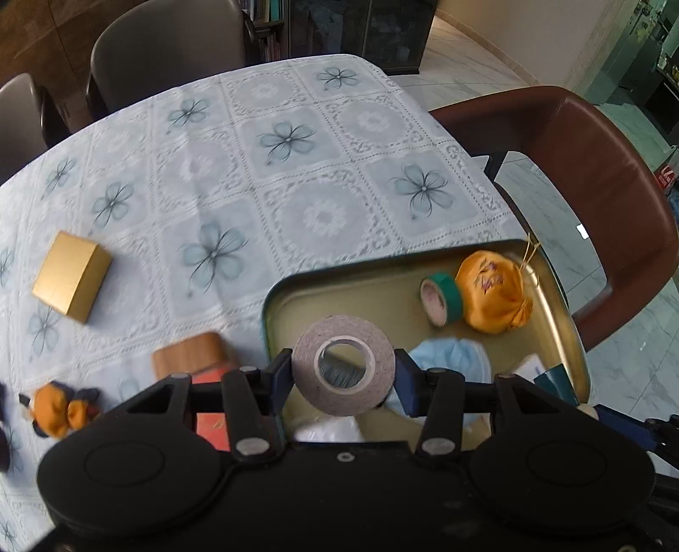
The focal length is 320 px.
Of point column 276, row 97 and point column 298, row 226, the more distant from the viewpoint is point column 276, row 97.
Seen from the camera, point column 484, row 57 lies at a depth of 212 cm.
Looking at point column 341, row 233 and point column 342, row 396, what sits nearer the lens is point column 342, row 396.
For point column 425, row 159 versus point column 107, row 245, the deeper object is point column 425, row 159.
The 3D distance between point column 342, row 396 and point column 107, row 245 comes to 35 cm.
